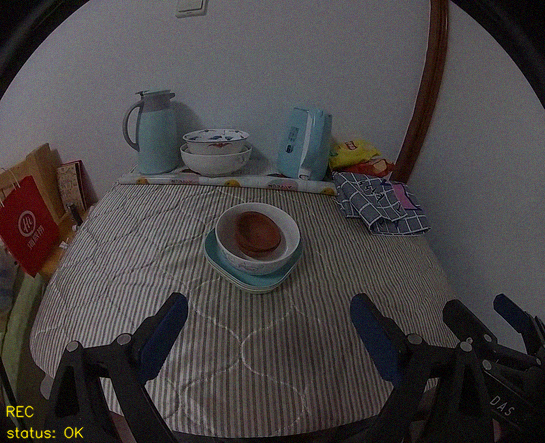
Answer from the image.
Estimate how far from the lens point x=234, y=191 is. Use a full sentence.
Point x=234, y=191 has a depth from the camera of 498 millimetres.
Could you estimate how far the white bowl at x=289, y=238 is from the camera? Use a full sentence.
The z-distance from the camera to the white bowl at x=289, y=238 is 320 millimetres.
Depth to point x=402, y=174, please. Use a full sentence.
The distance between the camera and point x=402, y=174 comes out to 684 millimetres.
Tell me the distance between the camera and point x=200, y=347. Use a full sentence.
Relative to the camera, point x=200, y=347 sits at a depth of 236 millimetres.
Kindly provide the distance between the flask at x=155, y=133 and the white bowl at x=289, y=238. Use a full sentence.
The flask at x=155, y=133 and the white bowl at x=289, y=238 sit about 444 millimetres from each other.
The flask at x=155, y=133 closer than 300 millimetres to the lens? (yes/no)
No.
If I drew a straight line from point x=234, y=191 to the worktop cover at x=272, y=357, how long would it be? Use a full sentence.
Going straight from point x=234, y=191 to the worktop cover at x=272, y=357 covers 382 millimetres.
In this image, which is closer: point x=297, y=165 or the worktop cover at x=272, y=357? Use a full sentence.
Between point x=297, y=165 and the worktop cover at x=272, y=357, the one more in the foreground is the worktop cover at x=272, y=357.
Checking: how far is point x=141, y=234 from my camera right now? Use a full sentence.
The photo places point x=141, y=234 at a depth of 361 millimetres.
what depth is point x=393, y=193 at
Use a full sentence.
In camera coordinates, point x=393, y=193 has a depth of 500 millimetres.
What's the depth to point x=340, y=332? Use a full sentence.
The depth of point x=340, y=332 is 276 millimetres.
